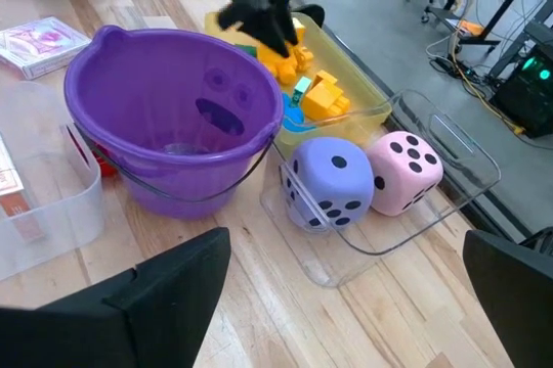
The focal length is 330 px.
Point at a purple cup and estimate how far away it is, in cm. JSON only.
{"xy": [172, 97], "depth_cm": 35.3}
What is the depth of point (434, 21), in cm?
332.6
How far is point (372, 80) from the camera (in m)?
2.339
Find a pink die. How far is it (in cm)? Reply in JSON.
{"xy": [405, 159], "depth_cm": 39.0}
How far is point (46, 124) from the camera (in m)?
0.364
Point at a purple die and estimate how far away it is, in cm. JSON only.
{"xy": [330, 164], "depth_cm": 34.5}
